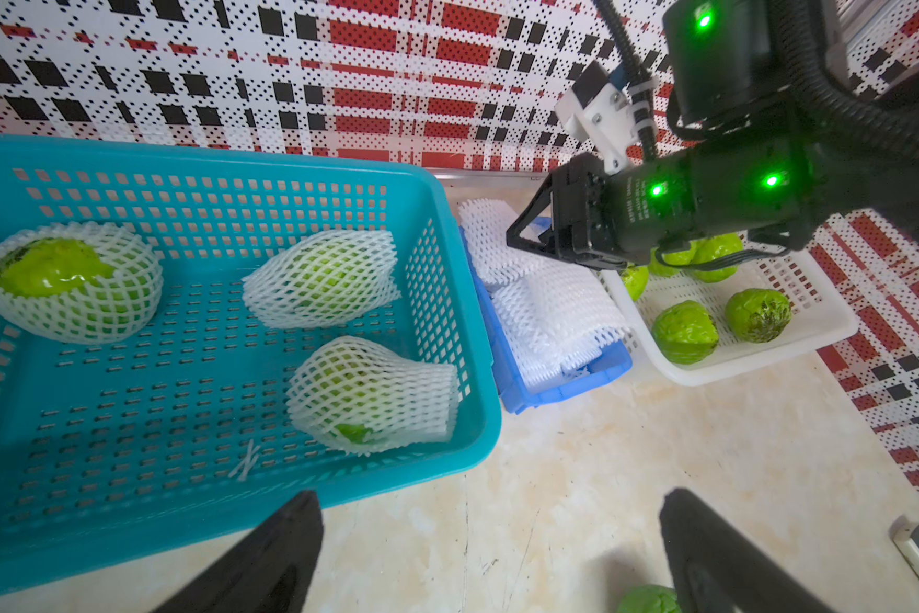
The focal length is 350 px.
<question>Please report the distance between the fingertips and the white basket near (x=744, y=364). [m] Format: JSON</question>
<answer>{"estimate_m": 0.345}</answer>
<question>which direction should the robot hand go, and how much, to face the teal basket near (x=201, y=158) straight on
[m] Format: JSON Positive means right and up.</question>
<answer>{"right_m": -0.224, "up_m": 0.063}</answer>
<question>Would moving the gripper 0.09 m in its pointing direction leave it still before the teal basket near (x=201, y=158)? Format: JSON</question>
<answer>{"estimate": true}</answer>
